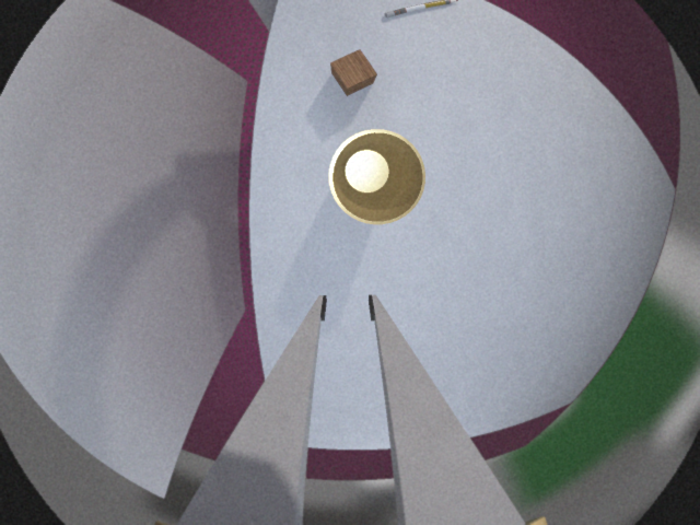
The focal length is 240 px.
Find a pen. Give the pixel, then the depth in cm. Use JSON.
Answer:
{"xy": [418, 8], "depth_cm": 19.1}

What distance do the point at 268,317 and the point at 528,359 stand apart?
0.67m

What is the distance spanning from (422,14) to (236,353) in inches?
71.79

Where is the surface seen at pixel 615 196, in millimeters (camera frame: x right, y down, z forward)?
(641, -160, 308)

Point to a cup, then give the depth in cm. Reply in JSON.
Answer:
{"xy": [377, 176], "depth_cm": 30.4}

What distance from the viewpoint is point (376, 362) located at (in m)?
0.46

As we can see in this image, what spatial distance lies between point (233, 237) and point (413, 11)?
42.98 inches

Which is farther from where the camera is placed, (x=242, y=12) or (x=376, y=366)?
(x=242, y=12)

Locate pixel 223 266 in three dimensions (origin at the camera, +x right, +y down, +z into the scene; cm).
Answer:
(-55.9, 1.7, 96.7)

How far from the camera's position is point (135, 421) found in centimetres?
33.9

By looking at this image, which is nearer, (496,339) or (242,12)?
(496,339)

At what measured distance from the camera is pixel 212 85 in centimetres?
56.7

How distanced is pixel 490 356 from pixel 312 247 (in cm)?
47.4

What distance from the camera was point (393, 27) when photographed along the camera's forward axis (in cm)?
21.4

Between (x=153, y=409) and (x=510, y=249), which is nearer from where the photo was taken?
(x=510, y=249)

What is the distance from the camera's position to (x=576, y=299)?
42.4 centimetres

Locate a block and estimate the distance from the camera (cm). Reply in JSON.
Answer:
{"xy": [353, 72], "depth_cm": 21.6}

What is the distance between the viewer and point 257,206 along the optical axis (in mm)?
319

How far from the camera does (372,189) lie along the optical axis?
0.31 m

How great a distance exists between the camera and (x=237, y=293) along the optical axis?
116.9cm
